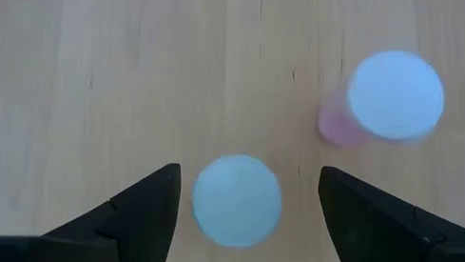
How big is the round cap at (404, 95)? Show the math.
True size ≈ 2.5 cm
Edges: (347, 95), (443, 95)
Size in the image = 443 - 347 = 96 px
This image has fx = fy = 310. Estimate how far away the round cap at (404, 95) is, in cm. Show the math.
Distance from the camera = focal length · true size / size in the image = 310 · 2.5 / 96 = 8.1 cm
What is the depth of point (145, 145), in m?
0.156
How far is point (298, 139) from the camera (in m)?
0.148
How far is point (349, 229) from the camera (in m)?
0.084
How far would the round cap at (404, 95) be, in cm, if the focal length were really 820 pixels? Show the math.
Distance from the camera = focal length · true size / size in the image = 820 · 2.5 / 96 = 21.4 cm
